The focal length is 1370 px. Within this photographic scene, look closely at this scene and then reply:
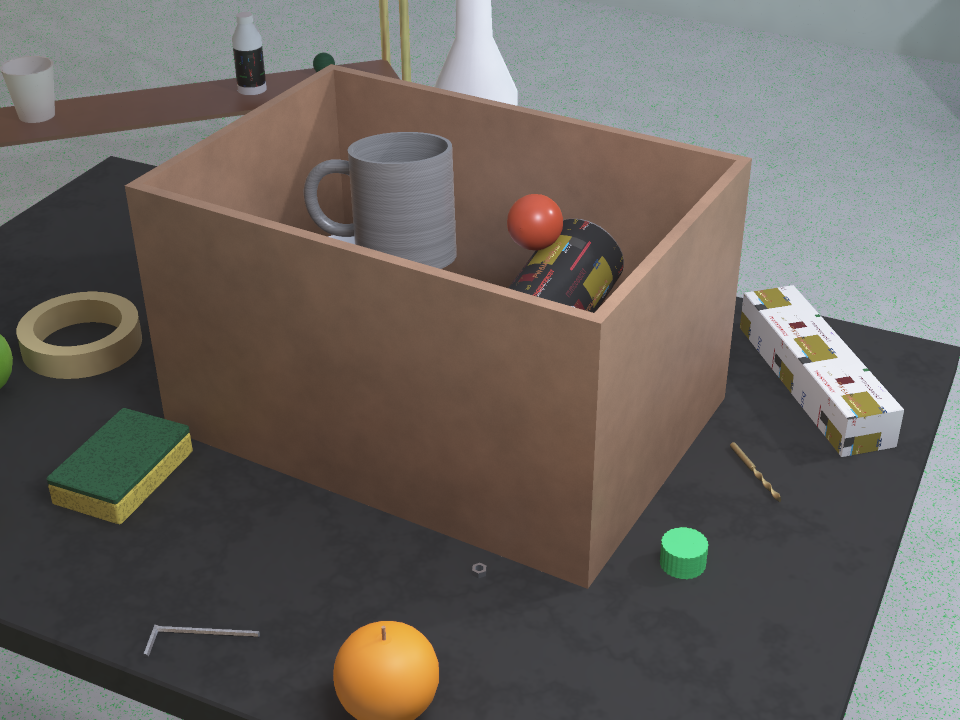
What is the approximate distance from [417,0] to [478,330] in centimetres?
304.9

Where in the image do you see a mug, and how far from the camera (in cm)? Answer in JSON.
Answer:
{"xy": [395, 196], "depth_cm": 97.0}

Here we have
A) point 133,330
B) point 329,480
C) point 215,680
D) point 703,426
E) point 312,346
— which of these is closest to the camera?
point 215,680

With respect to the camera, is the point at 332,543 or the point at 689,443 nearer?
the point at 332,543

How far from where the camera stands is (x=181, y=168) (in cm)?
102.6

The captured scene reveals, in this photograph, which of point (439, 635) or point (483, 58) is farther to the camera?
point (483, 58)

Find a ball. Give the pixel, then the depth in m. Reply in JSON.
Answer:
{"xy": [535, 222], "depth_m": 1.022}

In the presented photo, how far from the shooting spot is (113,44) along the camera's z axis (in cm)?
351.9

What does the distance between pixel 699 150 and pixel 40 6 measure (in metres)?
3.157

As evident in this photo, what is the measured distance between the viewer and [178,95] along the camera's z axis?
2578 millimetres

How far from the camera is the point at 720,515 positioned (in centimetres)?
101.9

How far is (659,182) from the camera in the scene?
1059mm

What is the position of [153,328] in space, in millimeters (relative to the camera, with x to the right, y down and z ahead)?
(-252, -24, 1056)

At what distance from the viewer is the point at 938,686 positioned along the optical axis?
1710 mm

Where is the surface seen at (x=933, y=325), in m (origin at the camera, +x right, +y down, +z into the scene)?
(0.793, -0.060, 2.394)

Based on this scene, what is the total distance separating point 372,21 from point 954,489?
2185 mm

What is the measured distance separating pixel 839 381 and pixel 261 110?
20.10 inches

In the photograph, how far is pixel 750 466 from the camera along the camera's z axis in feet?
3.477

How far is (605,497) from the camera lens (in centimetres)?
93.4
